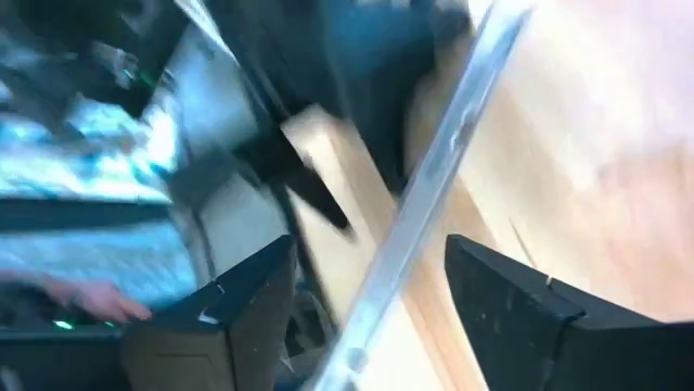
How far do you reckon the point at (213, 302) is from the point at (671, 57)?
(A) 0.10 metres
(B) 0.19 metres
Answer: (B) 0.19 metres
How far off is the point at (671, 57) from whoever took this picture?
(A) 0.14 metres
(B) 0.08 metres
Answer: (A) 0.14 metres
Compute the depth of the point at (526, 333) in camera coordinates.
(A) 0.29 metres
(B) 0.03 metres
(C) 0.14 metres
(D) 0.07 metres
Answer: (D) 0.07 metres
